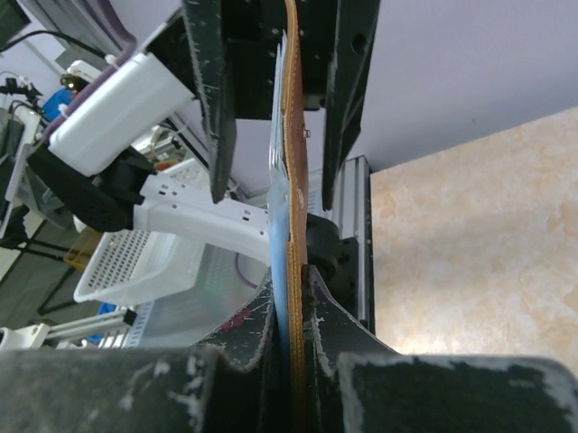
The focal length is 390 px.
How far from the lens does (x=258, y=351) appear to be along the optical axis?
72mm

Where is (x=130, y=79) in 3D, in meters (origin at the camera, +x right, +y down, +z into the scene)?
(-0.135, -0.117, 0.339)

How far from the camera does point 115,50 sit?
668 mm

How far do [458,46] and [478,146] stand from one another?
0.165 m

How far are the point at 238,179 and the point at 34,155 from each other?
501 millimetres

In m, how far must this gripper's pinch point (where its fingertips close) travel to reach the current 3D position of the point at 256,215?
0.347

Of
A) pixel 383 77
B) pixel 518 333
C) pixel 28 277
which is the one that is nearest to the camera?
pixel 518 333

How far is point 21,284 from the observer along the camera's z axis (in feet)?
11.279

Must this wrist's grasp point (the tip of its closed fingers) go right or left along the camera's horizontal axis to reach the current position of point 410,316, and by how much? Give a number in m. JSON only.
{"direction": "right", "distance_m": 0.161}

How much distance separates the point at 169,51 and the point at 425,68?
472 millimetres

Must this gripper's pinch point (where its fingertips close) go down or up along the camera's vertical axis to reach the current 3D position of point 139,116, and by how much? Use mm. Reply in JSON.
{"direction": "up", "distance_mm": 114}

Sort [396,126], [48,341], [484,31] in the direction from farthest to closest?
[48,341] → [396,126] → [484,31]

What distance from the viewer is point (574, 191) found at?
50.4 cm

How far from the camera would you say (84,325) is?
869 millimetres

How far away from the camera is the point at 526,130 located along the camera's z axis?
0.613 metres

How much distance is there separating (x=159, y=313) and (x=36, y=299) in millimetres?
2847

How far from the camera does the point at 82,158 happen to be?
0.402 metres

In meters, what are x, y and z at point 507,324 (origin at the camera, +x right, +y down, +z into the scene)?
(0.257, 0.127, 0.445)

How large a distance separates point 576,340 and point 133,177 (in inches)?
20.51

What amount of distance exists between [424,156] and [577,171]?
288mm

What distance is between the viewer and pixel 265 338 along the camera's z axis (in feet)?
0.265

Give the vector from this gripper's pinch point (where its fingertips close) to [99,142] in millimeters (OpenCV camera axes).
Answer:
(-188, -94, 242)

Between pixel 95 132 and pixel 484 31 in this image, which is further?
pixel 484 31

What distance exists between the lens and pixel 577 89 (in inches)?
24.44

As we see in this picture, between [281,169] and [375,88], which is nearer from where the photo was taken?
[281,169]

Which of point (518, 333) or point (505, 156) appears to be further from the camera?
point (505, 156)

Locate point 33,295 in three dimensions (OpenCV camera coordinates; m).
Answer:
(-2.019, 0.627, 3.153)
